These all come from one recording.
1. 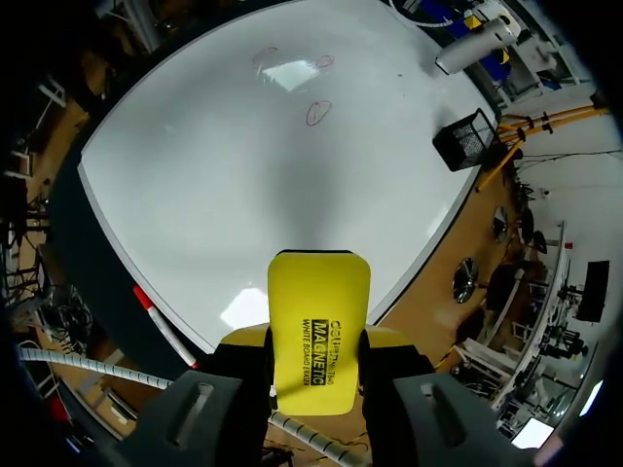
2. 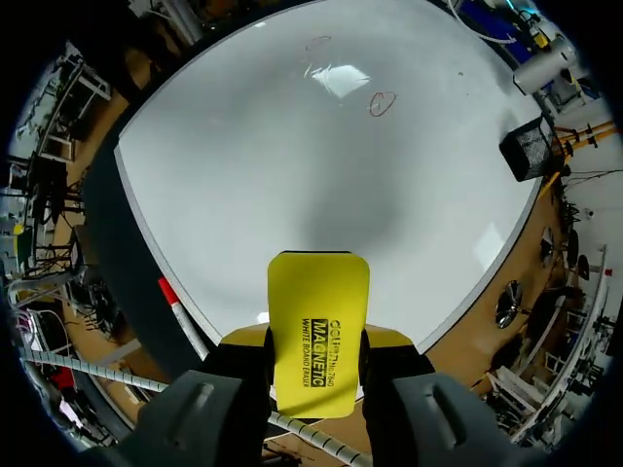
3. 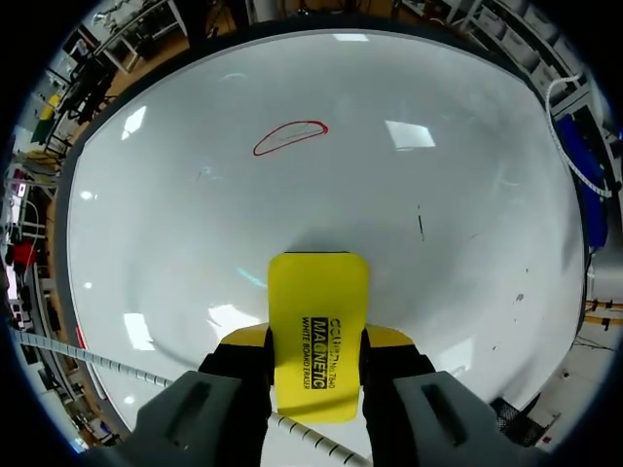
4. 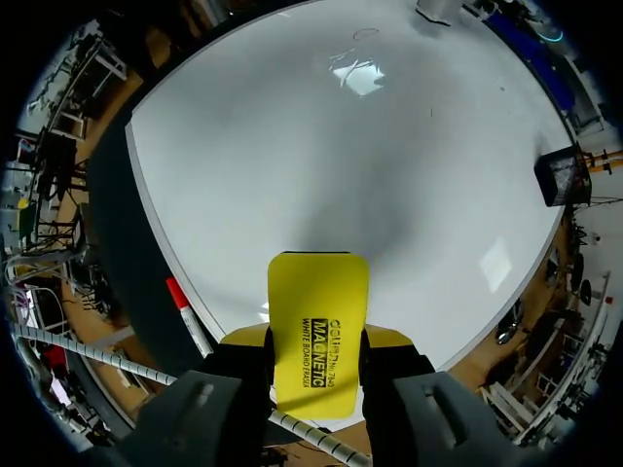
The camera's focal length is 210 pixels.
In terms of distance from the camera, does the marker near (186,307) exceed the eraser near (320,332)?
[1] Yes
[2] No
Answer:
[1] Yes
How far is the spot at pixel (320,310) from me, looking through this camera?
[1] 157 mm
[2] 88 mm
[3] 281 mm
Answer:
[2] 88 mm
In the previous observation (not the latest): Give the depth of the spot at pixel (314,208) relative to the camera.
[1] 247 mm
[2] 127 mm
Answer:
[2] 127 mm
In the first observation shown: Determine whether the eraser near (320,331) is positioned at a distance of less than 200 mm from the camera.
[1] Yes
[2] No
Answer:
[1] Yes
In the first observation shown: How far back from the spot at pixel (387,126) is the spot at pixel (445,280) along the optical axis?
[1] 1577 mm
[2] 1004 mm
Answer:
[2] 1004 mm
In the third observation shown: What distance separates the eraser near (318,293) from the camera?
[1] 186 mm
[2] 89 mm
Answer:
[2] 89 mm
